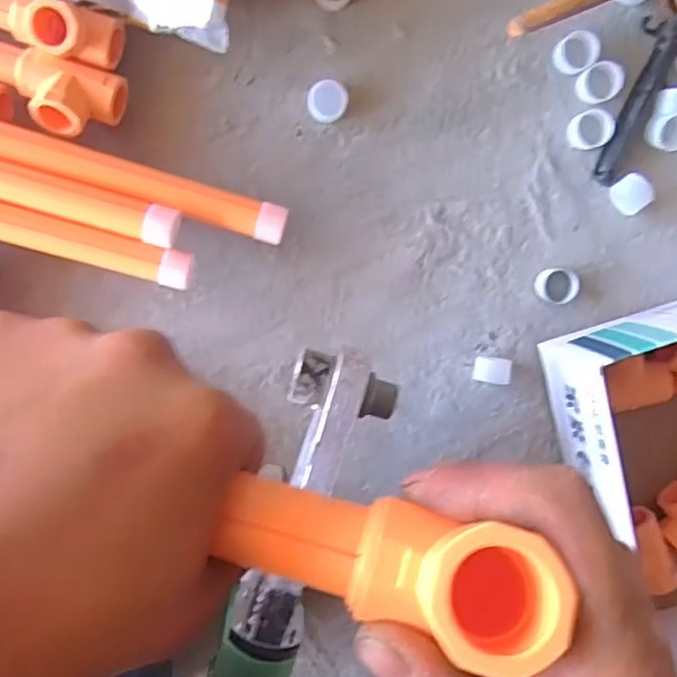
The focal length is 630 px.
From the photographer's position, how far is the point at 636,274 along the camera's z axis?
51.2 cm

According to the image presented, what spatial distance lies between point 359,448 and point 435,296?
0.461 ft

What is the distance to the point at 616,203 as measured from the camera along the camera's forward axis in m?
0.495

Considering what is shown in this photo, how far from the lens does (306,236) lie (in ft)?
1.623

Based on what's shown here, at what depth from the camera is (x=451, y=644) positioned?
0.475 feet

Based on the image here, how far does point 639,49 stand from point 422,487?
1.459 ft

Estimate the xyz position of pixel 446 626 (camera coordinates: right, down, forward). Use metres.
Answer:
(0.025, 0.067, 0.146)

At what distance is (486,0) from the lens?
1.553 feet

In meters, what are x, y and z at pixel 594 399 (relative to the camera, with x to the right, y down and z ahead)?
(0.174, 0.042, 0.429)

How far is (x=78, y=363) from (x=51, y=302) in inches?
14.01

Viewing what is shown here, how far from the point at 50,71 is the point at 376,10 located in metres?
0.236

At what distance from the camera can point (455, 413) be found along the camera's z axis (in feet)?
1.718

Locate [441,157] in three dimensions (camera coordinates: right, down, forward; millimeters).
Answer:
(79, -140, 488)

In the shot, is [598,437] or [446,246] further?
[446,246]

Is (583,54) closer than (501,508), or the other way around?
(501,508)

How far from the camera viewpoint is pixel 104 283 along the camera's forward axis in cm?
47.9

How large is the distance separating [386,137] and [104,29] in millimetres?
211

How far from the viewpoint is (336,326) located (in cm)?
50.7

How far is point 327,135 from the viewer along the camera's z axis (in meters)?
0.481

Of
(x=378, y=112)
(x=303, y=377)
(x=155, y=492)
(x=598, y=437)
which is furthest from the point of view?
(x=378, y=112)

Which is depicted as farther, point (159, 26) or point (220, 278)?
point (220, 278)

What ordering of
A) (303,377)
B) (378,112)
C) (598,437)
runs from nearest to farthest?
(303,377) < (598,437) < (378,112)

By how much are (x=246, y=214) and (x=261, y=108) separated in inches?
3.65
